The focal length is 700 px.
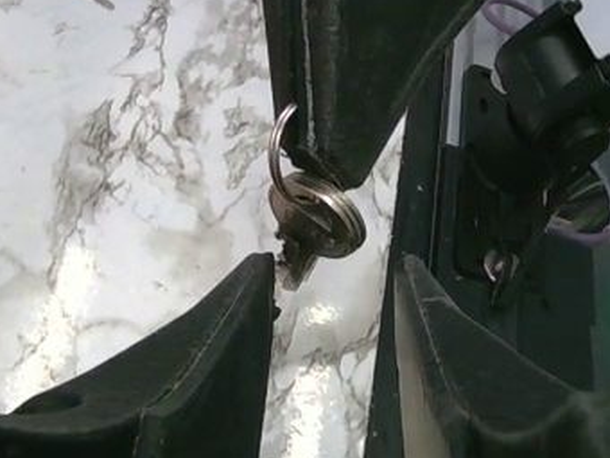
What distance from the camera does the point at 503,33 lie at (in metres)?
0.613

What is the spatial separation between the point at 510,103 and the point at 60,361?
12.23 inches

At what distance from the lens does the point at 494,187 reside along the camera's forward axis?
51.4 cm

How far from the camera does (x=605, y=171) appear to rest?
574mm

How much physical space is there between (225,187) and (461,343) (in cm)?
38.2

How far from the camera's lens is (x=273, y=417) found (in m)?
0.407

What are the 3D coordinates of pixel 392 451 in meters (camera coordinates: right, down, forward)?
(0.052, 0.130, 0.418)

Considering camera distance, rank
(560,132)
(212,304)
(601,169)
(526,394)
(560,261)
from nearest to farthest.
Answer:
(526,394) → (212,304) → (560,132) → (560,261) → (601,169)

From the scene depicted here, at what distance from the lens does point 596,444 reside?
1.28 inches

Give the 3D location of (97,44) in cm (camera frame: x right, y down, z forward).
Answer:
(-14.3, -12.9, 49.3)

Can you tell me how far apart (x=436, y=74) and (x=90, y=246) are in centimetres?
31.1

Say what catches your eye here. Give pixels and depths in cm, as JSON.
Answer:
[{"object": "key", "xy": [316, 211], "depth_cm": 12.5}]

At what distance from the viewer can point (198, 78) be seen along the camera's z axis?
50.3cm

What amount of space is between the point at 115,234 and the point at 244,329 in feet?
1.091

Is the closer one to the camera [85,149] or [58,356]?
[58,356]

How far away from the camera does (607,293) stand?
511 mm

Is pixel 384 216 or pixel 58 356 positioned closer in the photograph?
pixel 58 356

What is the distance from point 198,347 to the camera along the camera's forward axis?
9.7 cm
